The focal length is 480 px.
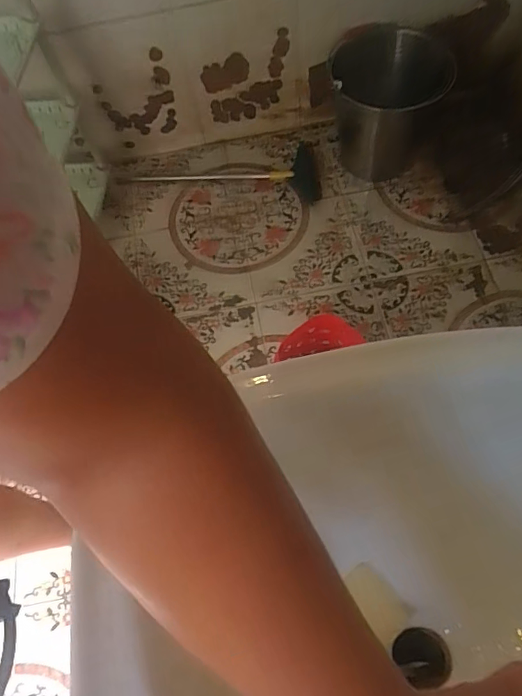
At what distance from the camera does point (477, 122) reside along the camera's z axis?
140.9cm

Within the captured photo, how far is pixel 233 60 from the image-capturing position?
1.256 m

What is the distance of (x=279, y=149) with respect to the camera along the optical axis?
1.456 metres

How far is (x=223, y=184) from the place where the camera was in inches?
55.52

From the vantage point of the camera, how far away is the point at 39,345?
13.9 cm

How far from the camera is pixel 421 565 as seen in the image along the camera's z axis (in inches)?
16.07

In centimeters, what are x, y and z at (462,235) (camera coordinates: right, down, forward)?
(53.5, -29.8, 127.9)

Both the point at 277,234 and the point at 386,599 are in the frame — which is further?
the point at 277,234

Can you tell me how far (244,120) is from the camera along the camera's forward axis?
56.64 inches

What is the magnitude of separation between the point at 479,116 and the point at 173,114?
88.8 cm

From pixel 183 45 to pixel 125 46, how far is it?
14.2 centimetres

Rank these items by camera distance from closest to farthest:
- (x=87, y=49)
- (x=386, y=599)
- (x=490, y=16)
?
(x=386, y=599), (x=87, y=49), (x=490, y=16)

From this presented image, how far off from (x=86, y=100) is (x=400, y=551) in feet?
4.264

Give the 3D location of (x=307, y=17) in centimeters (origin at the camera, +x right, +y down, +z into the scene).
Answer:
(11.7, -83.3, 121.6)

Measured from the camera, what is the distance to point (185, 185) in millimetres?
1422

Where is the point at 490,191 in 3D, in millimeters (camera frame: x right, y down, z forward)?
(643, -439, 1352)

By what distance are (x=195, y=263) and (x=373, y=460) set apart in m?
0.970

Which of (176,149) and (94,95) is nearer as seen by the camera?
(94,95)

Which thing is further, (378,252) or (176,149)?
(176,149)

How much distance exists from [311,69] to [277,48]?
121 millimetres

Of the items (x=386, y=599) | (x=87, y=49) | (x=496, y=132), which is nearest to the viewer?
(x=386, y=599)

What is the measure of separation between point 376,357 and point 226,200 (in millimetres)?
1099

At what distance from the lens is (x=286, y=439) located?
1.343 feet
